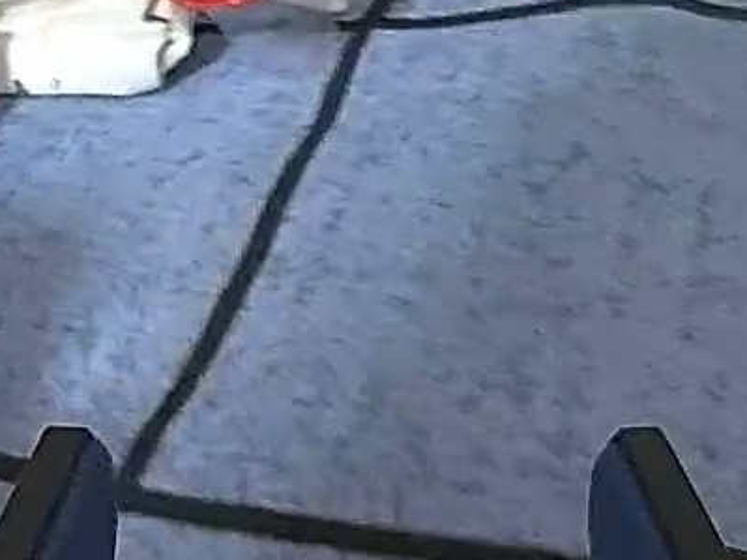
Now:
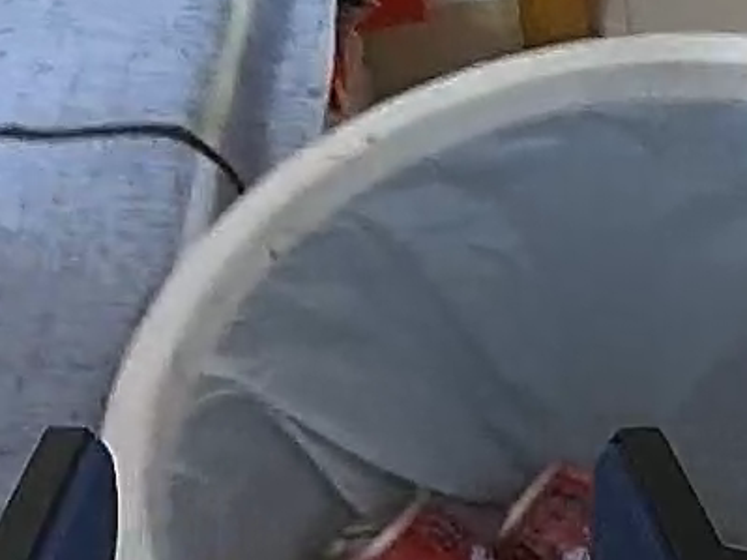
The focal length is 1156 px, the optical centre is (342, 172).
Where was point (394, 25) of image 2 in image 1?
out of view
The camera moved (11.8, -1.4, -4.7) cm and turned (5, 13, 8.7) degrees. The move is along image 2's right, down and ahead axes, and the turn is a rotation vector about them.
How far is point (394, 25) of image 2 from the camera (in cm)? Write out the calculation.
In image 1: out of view, so can't triangulate
Estimated depth ≈ 113.1 cm
